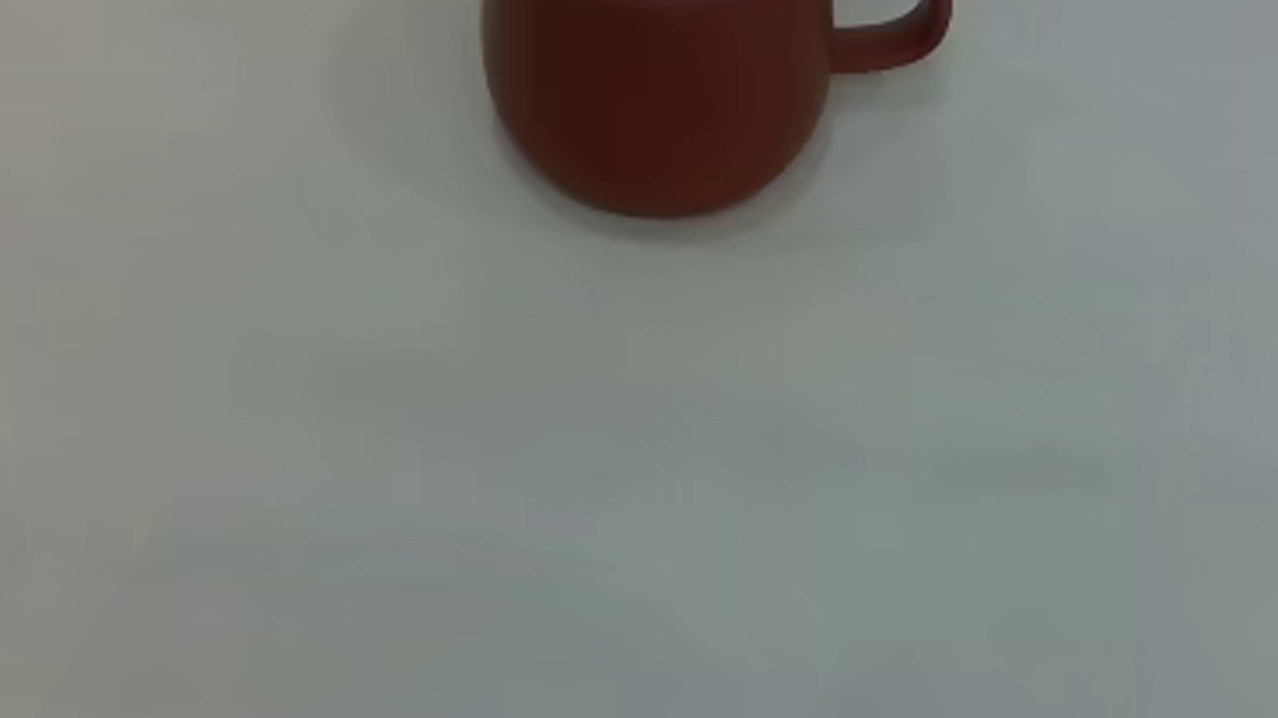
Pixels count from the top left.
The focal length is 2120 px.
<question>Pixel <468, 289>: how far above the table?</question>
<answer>0.0 cm</answer>
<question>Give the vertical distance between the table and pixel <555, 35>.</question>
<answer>5.5 cm</answer>
